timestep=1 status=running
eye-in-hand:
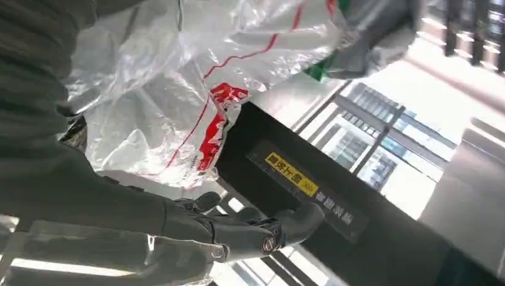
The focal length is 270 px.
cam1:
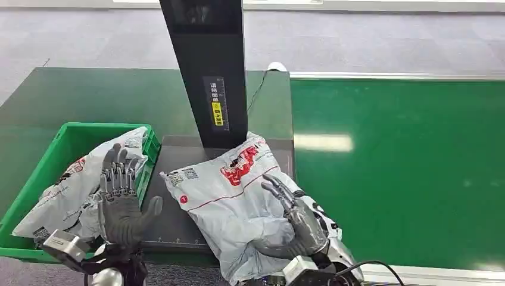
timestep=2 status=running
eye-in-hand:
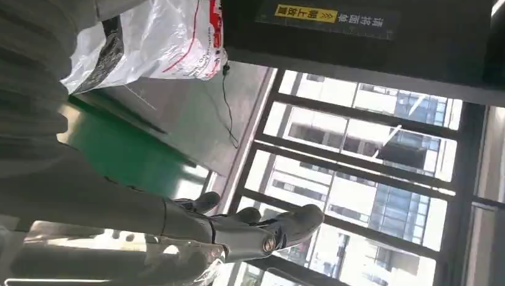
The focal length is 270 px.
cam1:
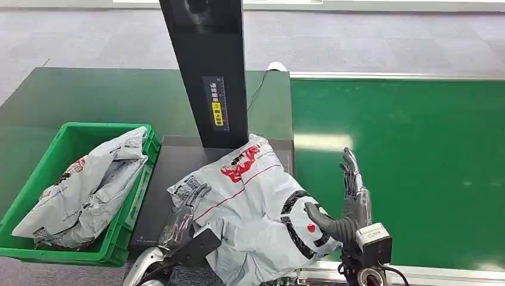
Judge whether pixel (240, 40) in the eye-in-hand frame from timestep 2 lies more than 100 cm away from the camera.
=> no
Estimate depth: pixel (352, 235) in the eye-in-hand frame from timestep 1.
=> I'd estimate 36.2 cm.
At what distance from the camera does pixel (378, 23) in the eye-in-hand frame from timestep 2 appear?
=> Somewhere near 35.9 cm.
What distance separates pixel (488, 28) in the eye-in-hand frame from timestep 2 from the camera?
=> 31.7 cm, roughly.
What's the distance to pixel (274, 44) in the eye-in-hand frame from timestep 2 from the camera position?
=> I'd estimate 39.7 cm.
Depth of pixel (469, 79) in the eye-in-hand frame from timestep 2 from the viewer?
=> Maybe 31.1 cm.
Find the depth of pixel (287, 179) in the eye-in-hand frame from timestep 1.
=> It's roughly 41.2 cm from the lens.
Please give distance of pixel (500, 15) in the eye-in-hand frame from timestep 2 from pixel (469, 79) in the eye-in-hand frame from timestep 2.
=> It comes to 8.6 cm.
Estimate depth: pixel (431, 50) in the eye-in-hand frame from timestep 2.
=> Maybe 33.0 cm.
